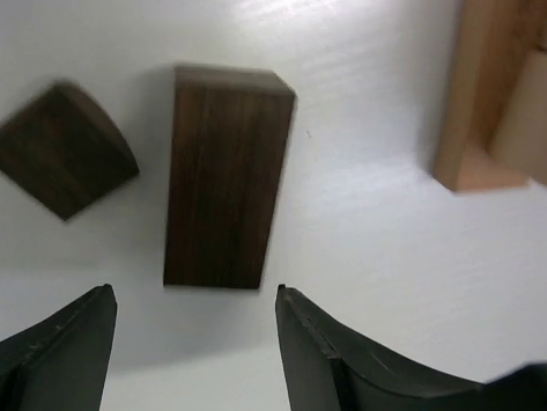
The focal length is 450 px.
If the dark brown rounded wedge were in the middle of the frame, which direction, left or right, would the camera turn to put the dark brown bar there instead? Right
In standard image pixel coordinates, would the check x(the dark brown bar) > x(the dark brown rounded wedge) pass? Yes
